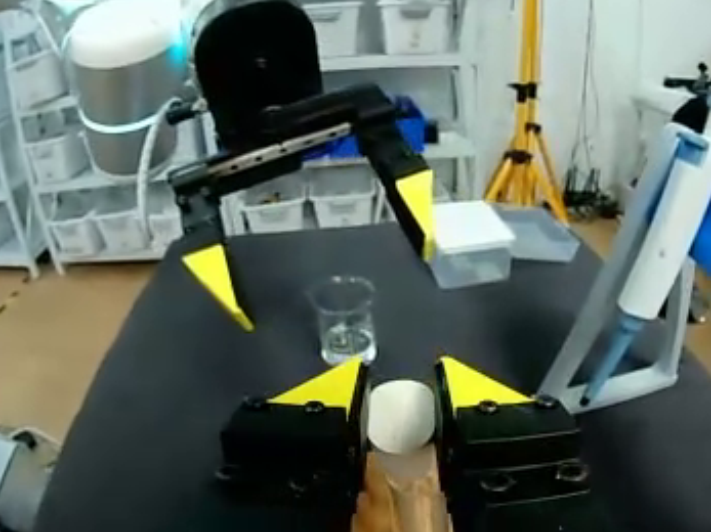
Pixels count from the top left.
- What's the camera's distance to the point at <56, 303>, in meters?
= 1.892
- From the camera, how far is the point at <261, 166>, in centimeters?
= 24.2
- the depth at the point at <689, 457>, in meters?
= 0.278
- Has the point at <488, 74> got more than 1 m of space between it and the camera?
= yes
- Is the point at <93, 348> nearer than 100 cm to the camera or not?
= no
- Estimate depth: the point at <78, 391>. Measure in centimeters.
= 140.2
